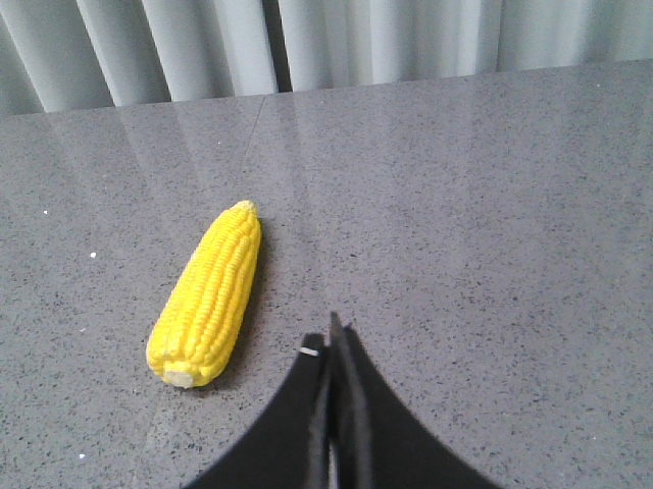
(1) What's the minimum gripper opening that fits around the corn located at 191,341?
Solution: 48 mm.
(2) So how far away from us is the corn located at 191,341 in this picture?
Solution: 299 mm.
